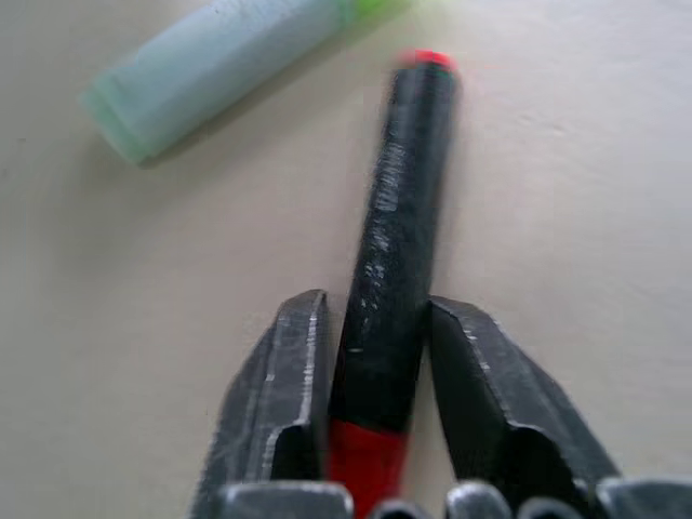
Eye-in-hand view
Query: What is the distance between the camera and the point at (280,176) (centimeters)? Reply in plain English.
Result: It's 11.3 centimetres away.
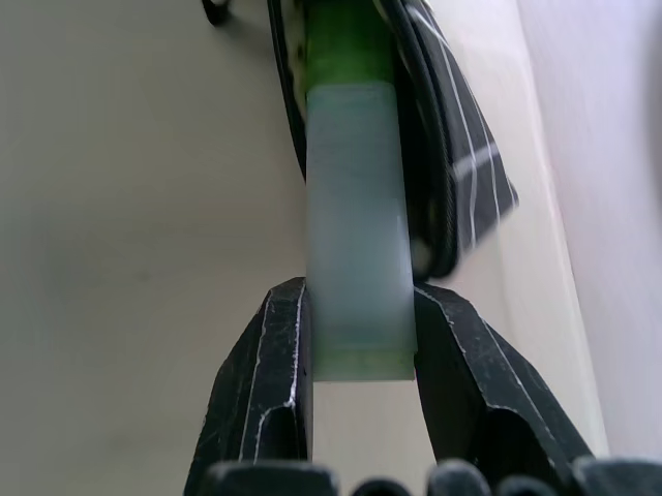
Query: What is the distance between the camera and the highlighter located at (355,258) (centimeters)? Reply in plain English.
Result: It's 8.9 centimetres away.
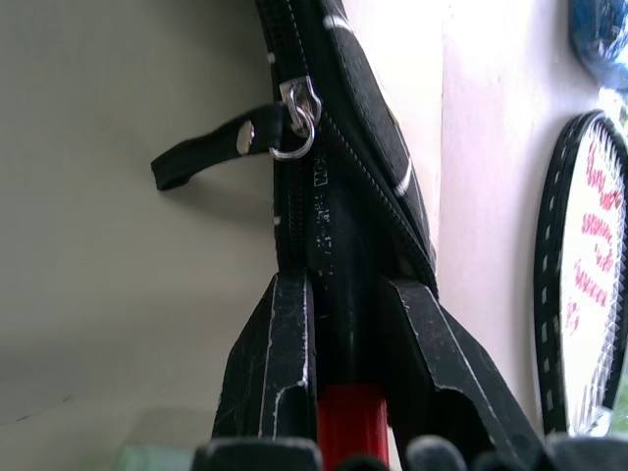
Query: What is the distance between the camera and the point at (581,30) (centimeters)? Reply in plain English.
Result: It's 32.6 centimetres away.
